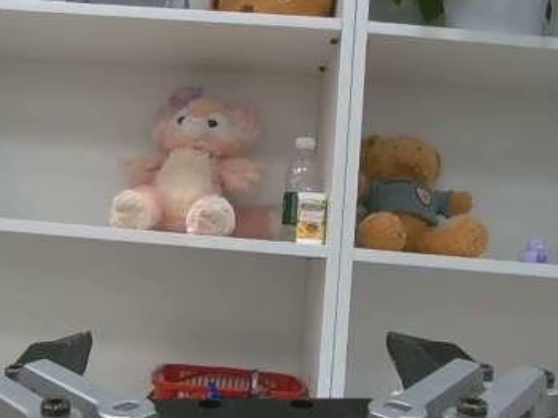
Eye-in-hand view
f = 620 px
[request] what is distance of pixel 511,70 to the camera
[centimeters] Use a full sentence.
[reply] In this image, the depth of pixel 511,70 is roughly 108.3 cm.
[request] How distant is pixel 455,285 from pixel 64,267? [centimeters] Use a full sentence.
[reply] A string stretched from pixel 64,267 to pixel 455,285 would measure 71.6 cm.
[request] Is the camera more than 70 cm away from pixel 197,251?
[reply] yes
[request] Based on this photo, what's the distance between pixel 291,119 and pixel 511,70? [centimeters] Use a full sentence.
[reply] The real-world distance between pixel 291,119 and pixel 511,70 is approximately 38.0 cm.
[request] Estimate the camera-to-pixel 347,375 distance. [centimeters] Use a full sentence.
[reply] From where the picture was taken, pixel 347,375 is about 114.6 cm away.
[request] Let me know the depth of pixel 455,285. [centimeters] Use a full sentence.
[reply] Pixel 455,285 sits 117.0 cm from the camera.
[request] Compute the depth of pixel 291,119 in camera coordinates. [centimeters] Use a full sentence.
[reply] Pixel 291,119 is at a depth of 117.1 cm.
